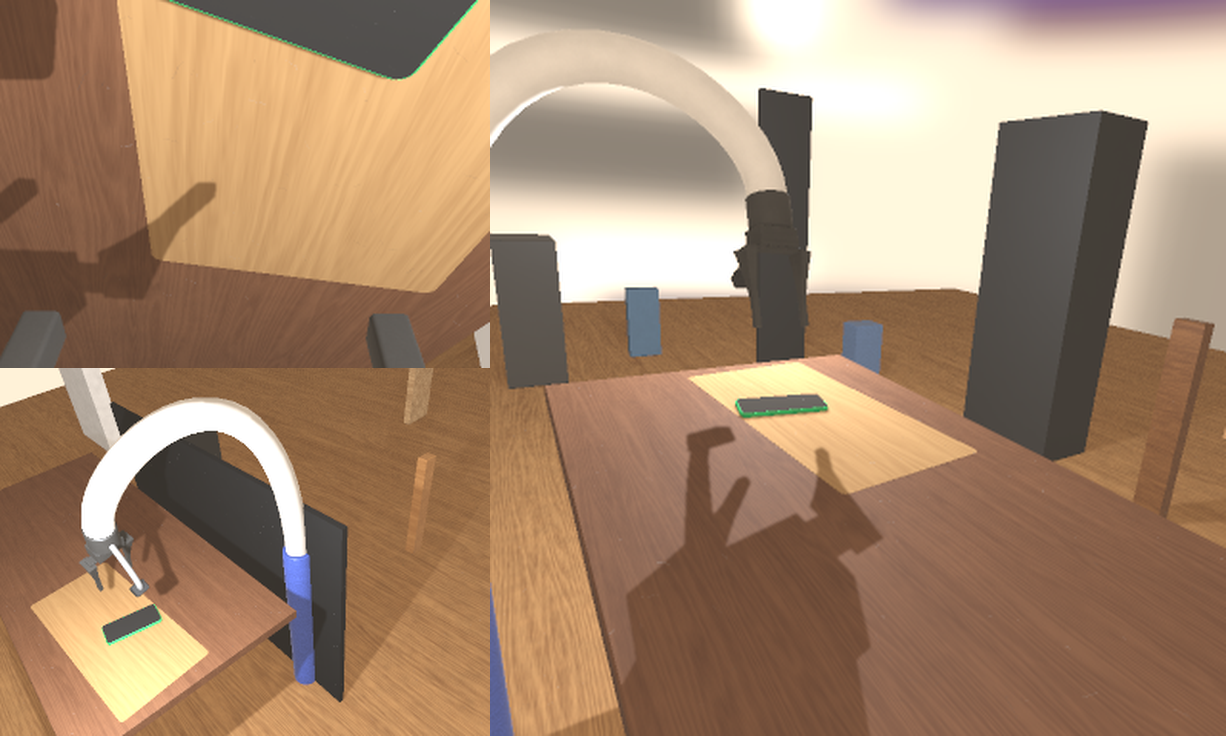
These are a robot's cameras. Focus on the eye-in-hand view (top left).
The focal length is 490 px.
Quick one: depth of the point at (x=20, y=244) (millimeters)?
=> 456 millimeters, roughly.
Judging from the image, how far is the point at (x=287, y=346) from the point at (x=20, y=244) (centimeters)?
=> ~32.8 centimeters
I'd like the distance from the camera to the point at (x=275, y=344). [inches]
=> The depth is 24.0 inches.
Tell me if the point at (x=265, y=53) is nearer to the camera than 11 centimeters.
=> no
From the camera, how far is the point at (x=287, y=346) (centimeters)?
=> Depth: 61.0 centimeters.
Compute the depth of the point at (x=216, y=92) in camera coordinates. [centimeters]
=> 27.5 centimeters or so.
